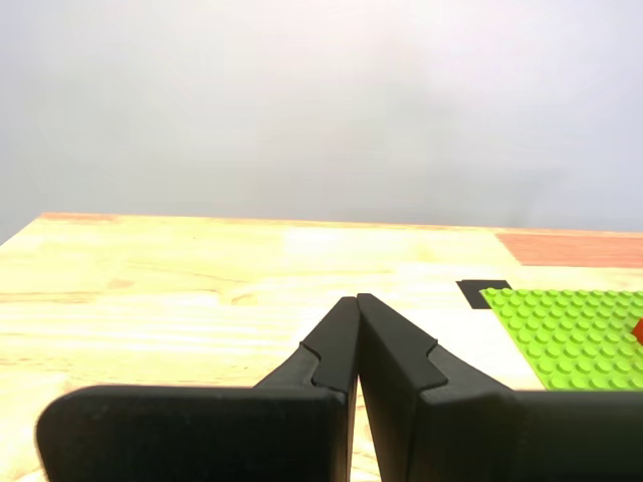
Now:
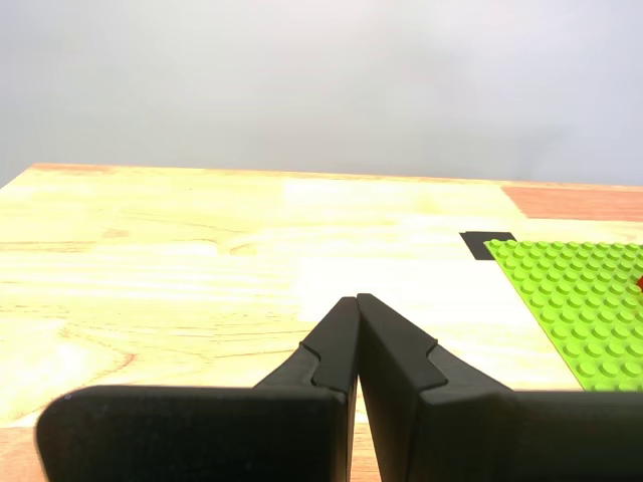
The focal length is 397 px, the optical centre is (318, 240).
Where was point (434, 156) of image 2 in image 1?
[431, 199]
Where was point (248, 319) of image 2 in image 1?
[249, 372]
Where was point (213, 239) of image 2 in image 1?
[215, 289]
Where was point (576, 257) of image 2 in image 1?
[570, 305]
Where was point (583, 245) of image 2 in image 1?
[577, 293]
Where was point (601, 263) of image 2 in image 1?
[595, 311]
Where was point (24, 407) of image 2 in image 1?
[24, 466]
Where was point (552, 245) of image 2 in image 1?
[546, 293]
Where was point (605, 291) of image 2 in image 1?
[600, 340]
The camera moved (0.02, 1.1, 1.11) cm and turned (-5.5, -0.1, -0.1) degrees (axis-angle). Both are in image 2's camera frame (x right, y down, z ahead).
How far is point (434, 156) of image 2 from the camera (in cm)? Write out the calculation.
Match in image 1: (431, 199)
Lens distortion: small
With the camera's turn undone = (431, 199) rotated by (5.5, 0.1, 0.1) degrees = (434, 160)
Shift in y = 160 - 156 = 4 px, too small to triangulate
Depth: about 105.4 cm
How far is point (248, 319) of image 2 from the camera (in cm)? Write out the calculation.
Match in image 1: (249, 372)
Lens distortion: small
With the camera's turn undone = (249, 372) rotated by (5.5, 0.1, 0.1) degrees = (251, 331)
Shift in y = 331 - 319 = 12 px
Pixels from centre = 331 - 240 = 91 px
Depth = (focal length * move down - pixels from centre * move ahead) / shift = (397 * 1.1 - 91 * 1.11) / 12 = (436.7 - 101.01) / 12 = 335.69 / 12 = 28.0 cm
